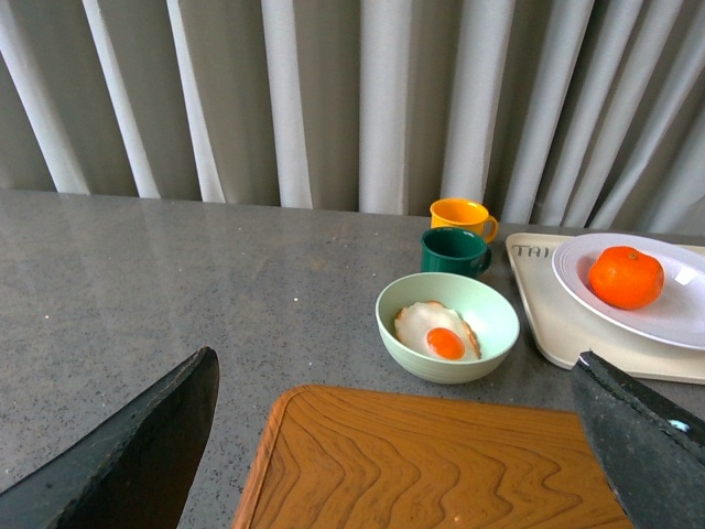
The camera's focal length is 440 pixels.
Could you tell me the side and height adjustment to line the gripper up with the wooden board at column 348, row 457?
0.4 in to the left and 8.4 in down, then it's aligned.
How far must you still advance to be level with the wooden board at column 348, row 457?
The wooden board at column 348, row 457 is 5.3 in ahead.
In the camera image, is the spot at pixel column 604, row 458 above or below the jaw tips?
The spot at pixel column 604, row 458 appears below the jaw tips in the camera image.
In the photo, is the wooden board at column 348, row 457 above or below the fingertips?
In the photo, the wooden board at column 348, row 457 is below the fingertips.
